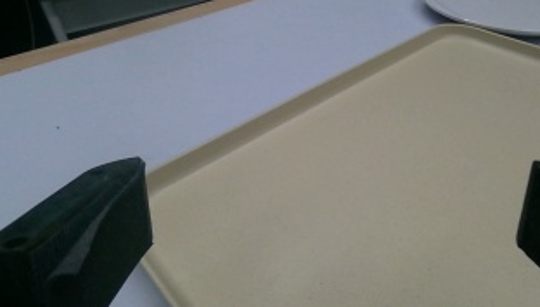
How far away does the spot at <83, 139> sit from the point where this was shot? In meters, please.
It's 0.291 m away.
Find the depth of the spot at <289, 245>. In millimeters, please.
Its depth is about 205 mm.
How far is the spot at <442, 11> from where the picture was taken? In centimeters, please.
Around 41.3 cm.
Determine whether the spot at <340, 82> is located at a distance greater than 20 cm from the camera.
yes
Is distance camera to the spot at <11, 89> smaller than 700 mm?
yes
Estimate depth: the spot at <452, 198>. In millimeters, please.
It's 222 mm away.
